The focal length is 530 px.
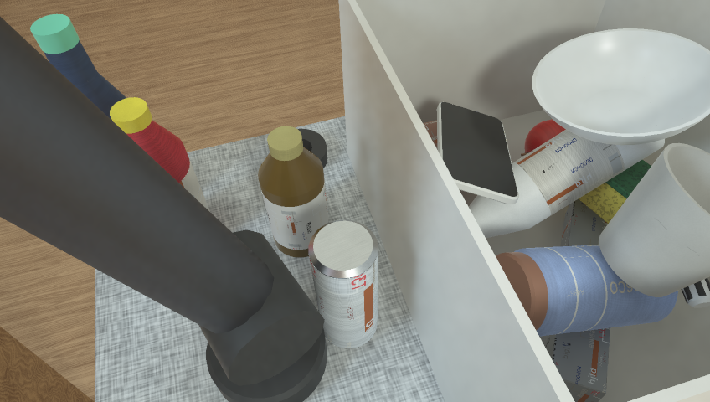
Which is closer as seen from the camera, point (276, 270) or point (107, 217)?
point (107, 217)

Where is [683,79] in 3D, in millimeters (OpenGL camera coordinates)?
(275, 102, -442)

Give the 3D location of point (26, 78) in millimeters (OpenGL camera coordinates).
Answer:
(-115, 43, -184)

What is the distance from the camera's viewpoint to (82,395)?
3.411 ft

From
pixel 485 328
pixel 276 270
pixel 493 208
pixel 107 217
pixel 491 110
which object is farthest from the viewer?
pixel 491 110

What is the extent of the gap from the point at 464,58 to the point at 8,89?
47.5 cm

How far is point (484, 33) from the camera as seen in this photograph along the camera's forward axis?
0.555 meters

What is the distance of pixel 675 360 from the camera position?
46.7cm

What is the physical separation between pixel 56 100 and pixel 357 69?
0.313 m

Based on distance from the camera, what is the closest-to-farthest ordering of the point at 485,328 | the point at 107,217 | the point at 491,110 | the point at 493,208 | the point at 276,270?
the point at 107,217 → the point at 485,328 → the point at 276,270 → the point at 493,208 → the point at 491,110

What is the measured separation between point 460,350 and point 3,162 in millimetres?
295

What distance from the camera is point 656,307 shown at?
407 millimetres

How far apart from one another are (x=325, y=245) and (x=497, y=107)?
0.353 metres

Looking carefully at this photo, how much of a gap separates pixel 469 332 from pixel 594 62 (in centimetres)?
29.2

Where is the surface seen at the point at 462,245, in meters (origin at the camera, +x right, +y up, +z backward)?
(0.064, -0.027, -0.315)

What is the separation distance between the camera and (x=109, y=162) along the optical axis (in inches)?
8.69

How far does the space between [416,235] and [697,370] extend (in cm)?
28.3

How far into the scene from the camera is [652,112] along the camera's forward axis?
0.442 meters

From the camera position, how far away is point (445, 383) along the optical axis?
1.438 ft

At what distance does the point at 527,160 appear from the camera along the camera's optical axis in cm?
48.3

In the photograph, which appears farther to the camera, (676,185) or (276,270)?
(276,270)

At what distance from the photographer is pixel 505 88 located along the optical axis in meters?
0.627

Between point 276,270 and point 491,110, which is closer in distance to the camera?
point 276,270
